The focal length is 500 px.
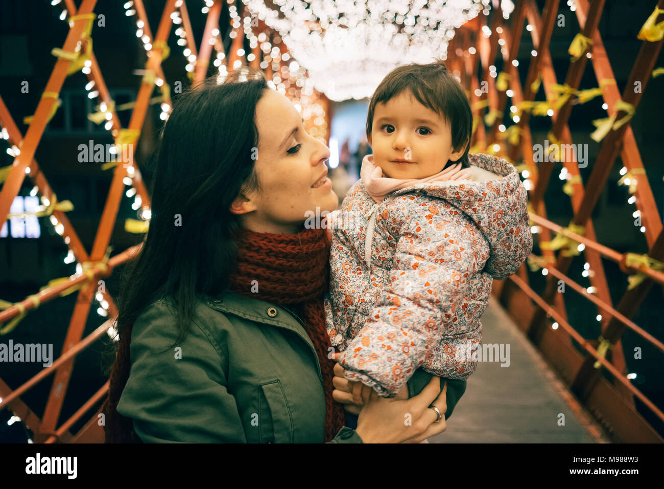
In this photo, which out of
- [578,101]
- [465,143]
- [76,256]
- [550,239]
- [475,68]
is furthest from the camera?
[475,68]

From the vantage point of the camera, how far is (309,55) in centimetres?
662

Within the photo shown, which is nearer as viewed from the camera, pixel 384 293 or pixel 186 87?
pixel 384 293

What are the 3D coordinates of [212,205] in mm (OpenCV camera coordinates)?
(-253, -83, 1051)

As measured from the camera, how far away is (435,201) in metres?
1.10

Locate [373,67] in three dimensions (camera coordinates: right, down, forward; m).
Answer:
(0.60, -2.59, 7.27)

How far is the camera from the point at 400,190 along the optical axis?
115cm

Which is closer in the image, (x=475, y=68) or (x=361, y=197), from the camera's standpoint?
(x=361, y=197)

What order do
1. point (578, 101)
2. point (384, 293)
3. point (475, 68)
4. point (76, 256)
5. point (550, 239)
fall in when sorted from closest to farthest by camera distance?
point (384, 293)
point (76, 256)
point (578, 101)
point (550, 239)
point (475, 68)

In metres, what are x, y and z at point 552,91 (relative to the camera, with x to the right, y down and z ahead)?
(1.38, -0.95, 3.11)

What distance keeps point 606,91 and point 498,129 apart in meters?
1.92

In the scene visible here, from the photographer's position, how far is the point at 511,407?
272cm

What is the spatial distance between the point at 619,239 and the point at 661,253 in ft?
4.13

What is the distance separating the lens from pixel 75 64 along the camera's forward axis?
6.77 ft

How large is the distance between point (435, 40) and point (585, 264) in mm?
4079

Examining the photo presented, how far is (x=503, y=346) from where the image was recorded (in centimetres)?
345

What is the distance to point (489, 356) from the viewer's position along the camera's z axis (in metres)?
3.40

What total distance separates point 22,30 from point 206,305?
72.7 inches

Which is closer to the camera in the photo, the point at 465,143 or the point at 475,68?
the point at 465,143

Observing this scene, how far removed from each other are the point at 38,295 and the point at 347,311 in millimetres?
1314

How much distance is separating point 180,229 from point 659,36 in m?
1.97

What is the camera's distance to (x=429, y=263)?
100 cm
